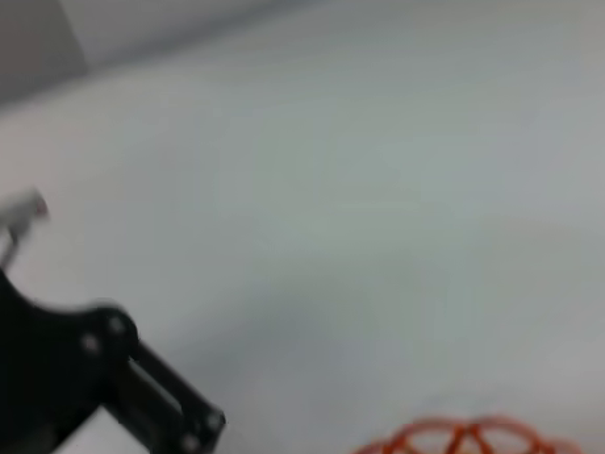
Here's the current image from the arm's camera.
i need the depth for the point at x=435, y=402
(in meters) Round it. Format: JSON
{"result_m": 0.37}
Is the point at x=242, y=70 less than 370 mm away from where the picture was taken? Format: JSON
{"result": false}
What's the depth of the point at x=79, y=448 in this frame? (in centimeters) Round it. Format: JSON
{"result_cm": 40}
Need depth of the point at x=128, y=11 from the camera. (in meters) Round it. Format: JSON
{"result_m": 0.68}
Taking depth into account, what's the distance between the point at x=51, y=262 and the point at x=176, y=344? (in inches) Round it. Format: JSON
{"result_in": 5}
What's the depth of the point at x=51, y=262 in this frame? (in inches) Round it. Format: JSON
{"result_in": 20}
